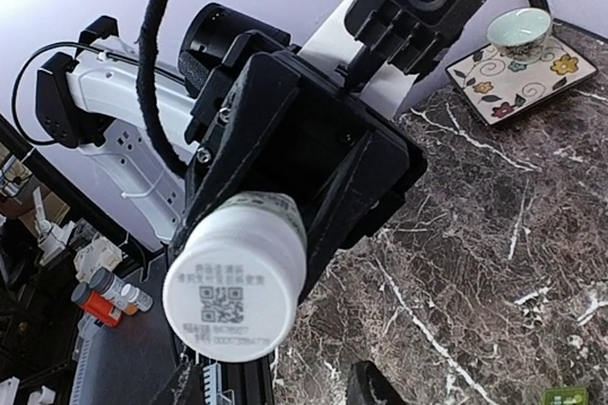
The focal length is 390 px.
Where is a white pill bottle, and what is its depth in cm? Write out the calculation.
Location: (235, 281)
Edge pixels: (178, 258), (301, 290)
Size in pixels = √((301 - 178)² + (290 - 258)²) = 127 px
True size ≈ 2.4 cm
Depth = focal length × true size / size in pixels = 390 × 2.4 / 127 = 7.4 cm
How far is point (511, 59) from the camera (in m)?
0.556
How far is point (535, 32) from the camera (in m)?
0.486
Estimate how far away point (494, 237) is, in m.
0.398
